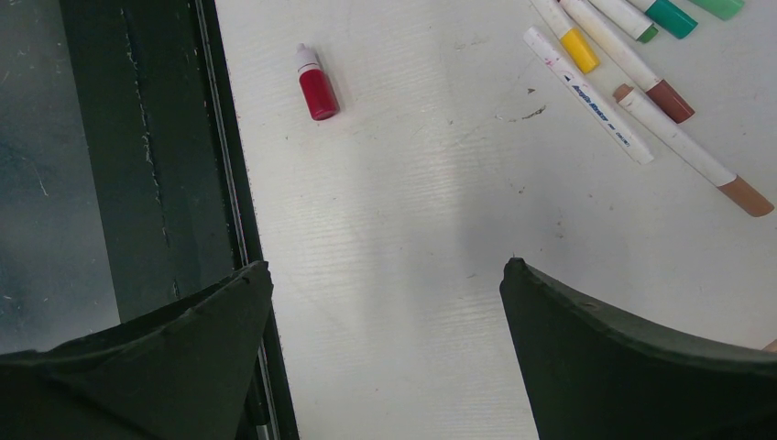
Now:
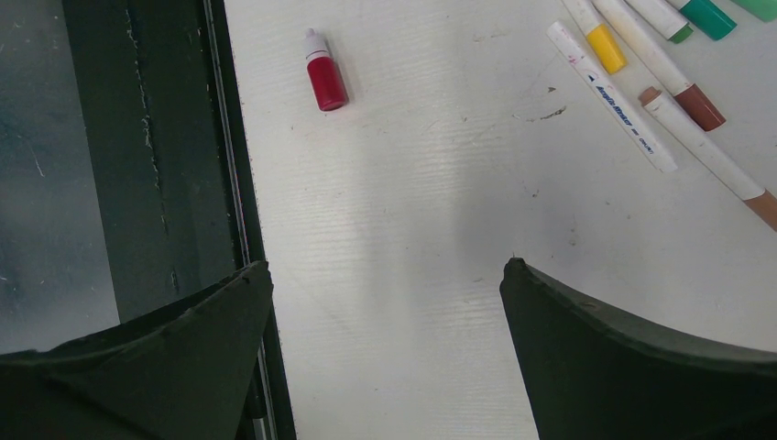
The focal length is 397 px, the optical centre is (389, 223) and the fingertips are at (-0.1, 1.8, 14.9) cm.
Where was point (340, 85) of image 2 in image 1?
[331, 95]
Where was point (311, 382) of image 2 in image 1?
[312, 386]
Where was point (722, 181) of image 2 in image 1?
[696, 169]
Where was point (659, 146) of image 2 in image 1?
[634, 139]
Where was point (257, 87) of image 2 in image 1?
[252, 101]
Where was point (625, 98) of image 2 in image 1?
[600, 95]
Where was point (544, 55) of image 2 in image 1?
[522, 59]
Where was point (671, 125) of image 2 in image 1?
[644, 118]
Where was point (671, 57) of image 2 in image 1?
[640, 55]
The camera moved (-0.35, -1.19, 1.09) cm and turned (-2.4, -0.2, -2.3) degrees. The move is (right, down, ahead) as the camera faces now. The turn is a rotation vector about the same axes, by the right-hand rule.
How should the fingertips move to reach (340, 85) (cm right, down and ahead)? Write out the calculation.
Same point in image 1: (331, 95)
Lens distortion: small
Corrected for the turn = (331, 95) rotated by (2.4, 0.2, 2.3) degrees = (337, 74)
Disparity in y = 74 - 85 = -11 px
Pixels from centre = 74 - 223 = -149 px
Depth = (focal length * move down - pixels from centre * move ahead) / disparity = (397 * (-1.19) - (-149) * 1.09) / (-11) = (-472.43 - (-162.41)) / (-11) = -310.02 / (-11) = 28.2 cm
Right of the camera = (x - centre x) * depth / focal length = (340 - 389) * 28.2 / 397 = -3.5 cm
Down from the camera = (y - centre y) * depth / focal length = (85 - 223) * 28.2 / 397 = -9.8 cm
From the fingertips = (right, down, depth) - fingertips = (-3.5, -9.8, 28.2) - (-0.1, 1.8, 14.9) = (-3.4, -11.6, 13.3) cm
Between the fingers? no
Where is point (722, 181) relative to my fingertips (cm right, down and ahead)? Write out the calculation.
Same point in image 1: (696, 169)
Lens distortion: small
Corrected for the turn = (696, 169) rotated by (2.4, 0.2, 2.3) degrees = (702, 164)
Disparity in x = 702 - 722 = -20 px
Pixels from centre = 702 - 389 = 313 px
Depth = (focal length * move right - pixels from centre * move ahead) / disparity = (397 * (-0.35) - 313 * 1.09) / (-20) = (-138.95 - 341.17) / (-20) = -480.12 / (-20) = 24.0 cm
Right of the camera ~ 20.4 cm
Down from the camera ~ -2.6 cm
From the fingertips = (right, down, depth) - fingertips = (20.4, -2.6, 24.0) - (-0.1, 1.8, 14.9) = (20.5, -4.4, 9.1) cm
Between the fingers? no
